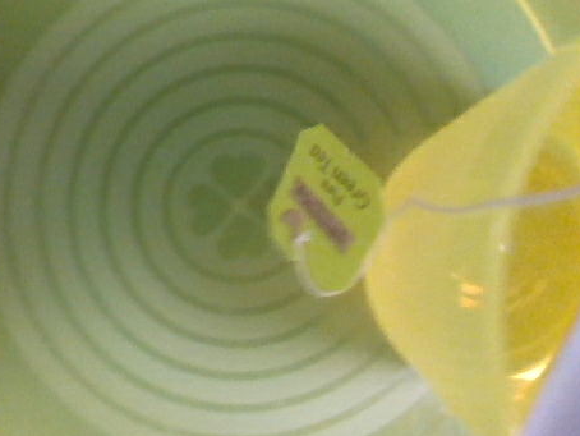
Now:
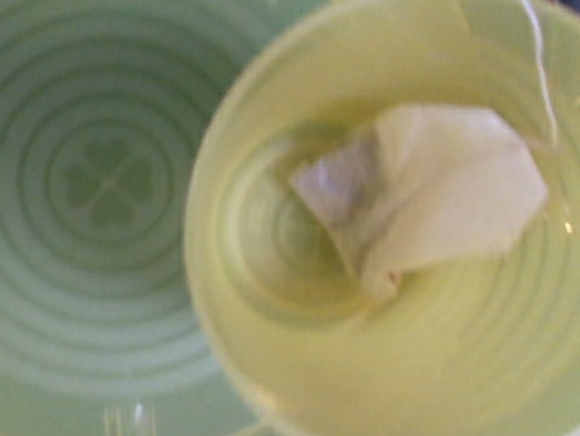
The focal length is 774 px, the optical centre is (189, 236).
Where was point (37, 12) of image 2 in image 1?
[151, 6]
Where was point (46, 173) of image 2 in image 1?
[165, 197]
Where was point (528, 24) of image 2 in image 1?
out of view
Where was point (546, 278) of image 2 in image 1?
out of view
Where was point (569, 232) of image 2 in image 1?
out of view
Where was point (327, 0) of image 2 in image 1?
out of view
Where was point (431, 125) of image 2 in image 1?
out of view
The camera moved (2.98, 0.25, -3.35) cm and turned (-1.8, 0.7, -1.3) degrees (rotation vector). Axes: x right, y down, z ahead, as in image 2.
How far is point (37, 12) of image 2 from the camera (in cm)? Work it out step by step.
In image 1: (151, 6)
Lens distortion: small
Corrected for the turn = (151, 6) rotated by (1.8, -0.7, 1.3) degrees = (147, -22)
Parallax in x = 147 - 37 = 110 px
Pixels from centre = 147 - 189 = -42 px
Depth = (focal length * move right - pixels from centre * move ahead) / parallax = (774 * 2.98 - (-42) * (-3.35)) / 110 = (2306.52 - 140.7) / 110 = 2165.82 / 110 = 19.7 cm
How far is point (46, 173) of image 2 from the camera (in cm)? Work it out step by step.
In image 1: (165, 197)
Lens distortion: small
Corrected for the turn = (165, 197) rotated by (1.8, -0.7, 1.3) degrees = (157, 172)
Parallax in x = 157 - 46 = 111 px
Pixels from centre = 157 - 189 = -32 px
Depth = (focal length * move right - pixels from centre * move ahead) / parallax = (774 * 2.98 - (-32) * (-3.35)) / 111 = (2306.52 - 107.2) / 111 = 2199.32 / 111 = 19.8 cm
